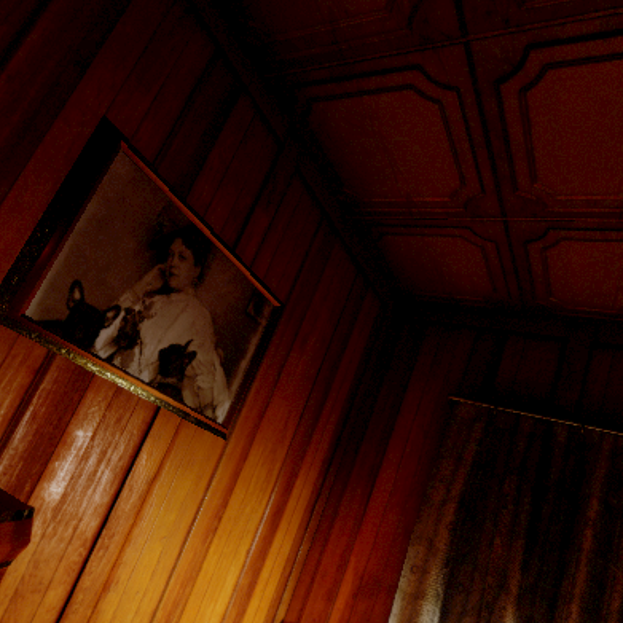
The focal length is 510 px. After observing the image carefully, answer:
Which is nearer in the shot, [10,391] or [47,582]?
[10,391]

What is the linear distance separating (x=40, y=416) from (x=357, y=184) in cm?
164

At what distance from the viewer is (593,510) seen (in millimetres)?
2158

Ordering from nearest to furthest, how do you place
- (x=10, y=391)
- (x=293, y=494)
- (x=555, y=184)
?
(x=10, y=391), (x=555, y=184), (x=293, y=494)

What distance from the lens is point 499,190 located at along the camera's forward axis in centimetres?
209

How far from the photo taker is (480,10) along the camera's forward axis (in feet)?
4.96

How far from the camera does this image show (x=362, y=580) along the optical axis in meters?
2.51

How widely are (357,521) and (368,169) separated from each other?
1.79 meters

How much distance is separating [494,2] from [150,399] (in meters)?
1.56

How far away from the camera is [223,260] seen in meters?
1.92

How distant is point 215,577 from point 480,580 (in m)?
1.20

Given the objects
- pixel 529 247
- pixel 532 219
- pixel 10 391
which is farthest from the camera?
pixel 529 247

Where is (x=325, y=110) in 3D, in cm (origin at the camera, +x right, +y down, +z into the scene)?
(5, -77, 206)

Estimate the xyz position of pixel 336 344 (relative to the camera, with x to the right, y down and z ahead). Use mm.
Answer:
(133, 190, 2713)

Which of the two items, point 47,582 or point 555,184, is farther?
point 555,184

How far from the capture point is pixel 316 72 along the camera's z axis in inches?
75.4

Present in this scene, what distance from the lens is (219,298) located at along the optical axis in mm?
1918

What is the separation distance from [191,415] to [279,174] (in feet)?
3.41

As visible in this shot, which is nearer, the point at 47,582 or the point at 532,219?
the point at 47,582

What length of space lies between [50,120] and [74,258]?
35 cm

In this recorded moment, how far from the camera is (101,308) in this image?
151 centimetres

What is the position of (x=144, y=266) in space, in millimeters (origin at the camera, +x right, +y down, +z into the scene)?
(-532, -134, 1623)

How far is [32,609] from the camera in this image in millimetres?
1411
